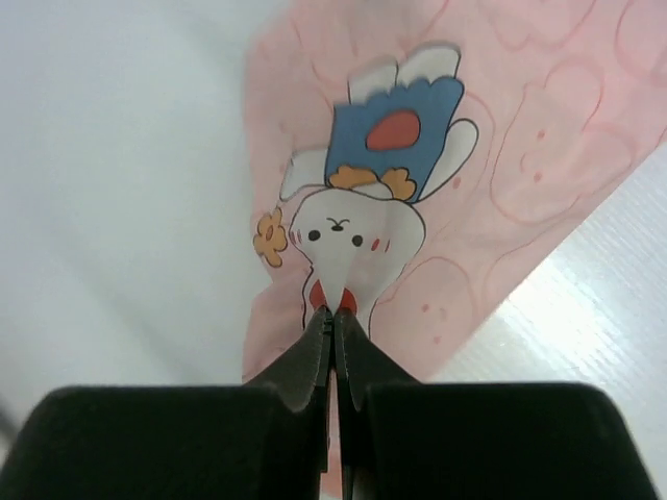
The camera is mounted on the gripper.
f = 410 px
Q: Distance of the spot at pixel (393, 85) from the lens (cm)?
A: The camera is 19.8 centimetres from the spot at pixel (393, 85).
Q: What distance separates the spot at pixel (469, 150) from the camera (cm)?
A: 19.8 centimetres or so.
Q: Compare the depth of the spot at pixel (140, 143) and the spot at pixel (486, 70); which is closer to the camera?
A: That's the spot at pixel (486, 70).
